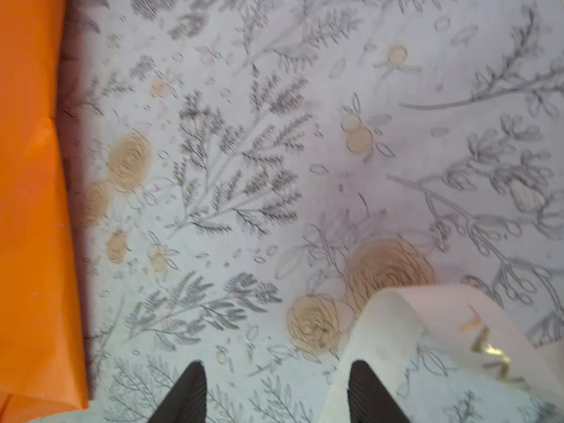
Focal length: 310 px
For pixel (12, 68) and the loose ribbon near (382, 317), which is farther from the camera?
pixel (12, 68)
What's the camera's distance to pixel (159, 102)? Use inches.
8.3 in
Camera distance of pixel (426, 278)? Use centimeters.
13.9 cm
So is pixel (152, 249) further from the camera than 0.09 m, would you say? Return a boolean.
true
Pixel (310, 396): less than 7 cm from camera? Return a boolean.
false
